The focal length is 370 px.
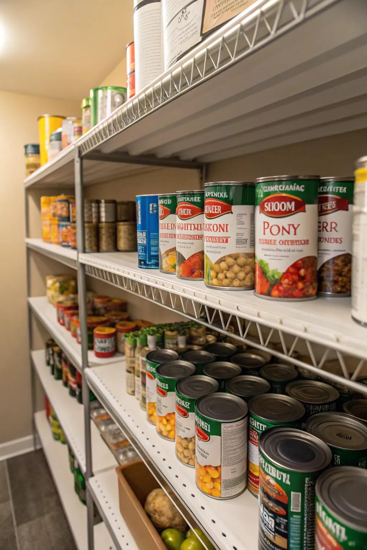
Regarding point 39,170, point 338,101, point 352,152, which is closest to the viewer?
point 338,101

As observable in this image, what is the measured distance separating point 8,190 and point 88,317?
139cm

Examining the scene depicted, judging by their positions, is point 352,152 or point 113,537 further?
point 113,537

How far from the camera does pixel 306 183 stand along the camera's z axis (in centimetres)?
54

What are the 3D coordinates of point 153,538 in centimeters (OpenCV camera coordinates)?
(-8, 71, 100)

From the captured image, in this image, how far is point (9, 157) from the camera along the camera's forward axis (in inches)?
104

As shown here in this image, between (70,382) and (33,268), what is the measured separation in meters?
1.03

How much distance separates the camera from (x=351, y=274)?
54cm

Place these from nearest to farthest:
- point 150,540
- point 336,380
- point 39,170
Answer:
point 336,380, point 150,540, point 39,170

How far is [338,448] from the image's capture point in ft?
1.91

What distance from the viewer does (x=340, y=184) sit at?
0.57 meters

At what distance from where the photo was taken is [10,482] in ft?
8.18

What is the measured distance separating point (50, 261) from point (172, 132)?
209cm

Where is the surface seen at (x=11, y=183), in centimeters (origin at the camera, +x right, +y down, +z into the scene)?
(-123, -65, 267)

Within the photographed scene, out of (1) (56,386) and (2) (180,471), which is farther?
(1) (56,386)

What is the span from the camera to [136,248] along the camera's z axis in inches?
59.1

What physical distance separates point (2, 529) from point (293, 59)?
260cm

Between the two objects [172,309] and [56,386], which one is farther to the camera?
[56,386]

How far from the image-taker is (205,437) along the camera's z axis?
2.38 feet

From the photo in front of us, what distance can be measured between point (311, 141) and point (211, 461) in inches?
31.4

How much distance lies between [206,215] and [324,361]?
346 mm

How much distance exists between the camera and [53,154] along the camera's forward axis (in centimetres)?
197

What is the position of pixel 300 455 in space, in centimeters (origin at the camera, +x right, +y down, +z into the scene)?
(18, 28, 58)
